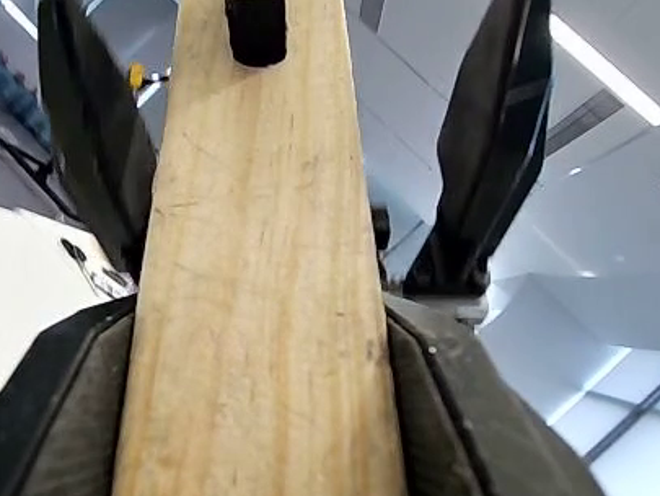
(1) What's the depth to the spot at pixel <175, 332>?
Solution: 7.7 cm
(2) Estimate the distance between the camera and the dark notch at pixel <258, 28>.
Solution: 10.4 cm
(3) What's the camera depth reading for the spot at pixel <377, 403>?
Solution: 7.3 cm
(4) Given the spot at pixel <481, 181> and the spot at pixel <330, 459>, return the one farther from the camera.
Solution: The spot at pixel <481, 181>
